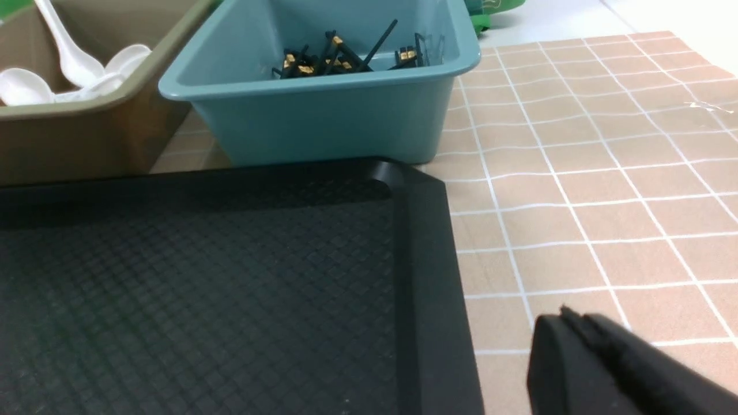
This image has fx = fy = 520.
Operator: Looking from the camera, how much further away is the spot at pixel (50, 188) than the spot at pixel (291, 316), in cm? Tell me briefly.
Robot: 11.1 centimetres more distance.
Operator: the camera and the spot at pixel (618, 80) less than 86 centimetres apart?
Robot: yes
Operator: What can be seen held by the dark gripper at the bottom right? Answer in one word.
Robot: Nothing
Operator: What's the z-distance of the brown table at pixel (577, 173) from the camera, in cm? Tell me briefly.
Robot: It's roughly 40.4 centimetres from the lens.
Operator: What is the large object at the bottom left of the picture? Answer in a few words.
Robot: An empty black tray
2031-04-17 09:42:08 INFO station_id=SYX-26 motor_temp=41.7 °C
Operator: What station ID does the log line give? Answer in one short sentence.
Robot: The station ID is SYX-26.
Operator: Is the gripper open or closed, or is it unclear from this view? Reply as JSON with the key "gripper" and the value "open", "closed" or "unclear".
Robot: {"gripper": "unclear"}
